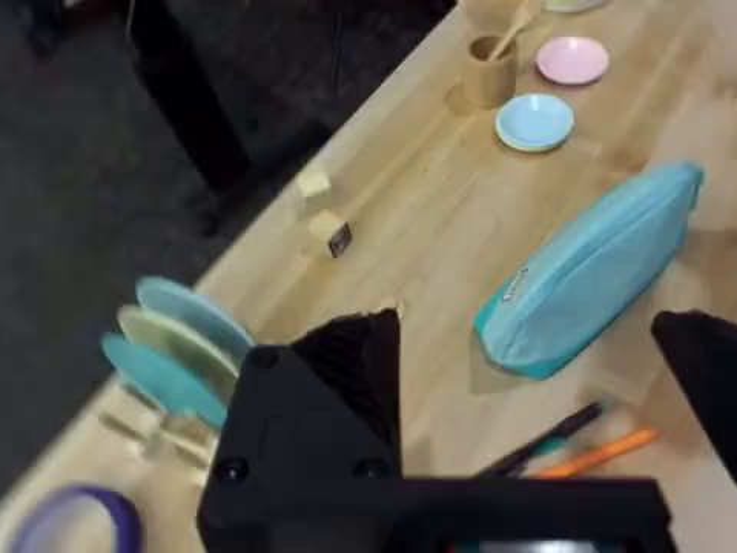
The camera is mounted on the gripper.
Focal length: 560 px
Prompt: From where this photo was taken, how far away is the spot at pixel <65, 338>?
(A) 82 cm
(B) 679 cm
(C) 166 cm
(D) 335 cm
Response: (C) 166 cm

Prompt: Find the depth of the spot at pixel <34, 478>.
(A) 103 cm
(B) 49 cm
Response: (B) 49 cm

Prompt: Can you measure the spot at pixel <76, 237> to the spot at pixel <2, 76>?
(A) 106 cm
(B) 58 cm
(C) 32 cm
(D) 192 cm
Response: (A) 106 cm

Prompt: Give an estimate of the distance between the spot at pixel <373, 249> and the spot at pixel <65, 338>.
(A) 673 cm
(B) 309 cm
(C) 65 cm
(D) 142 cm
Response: (D) 142 cm

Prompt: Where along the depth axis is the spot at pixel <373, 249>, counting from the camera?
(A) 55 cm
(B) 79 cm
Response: (A) 55 cm

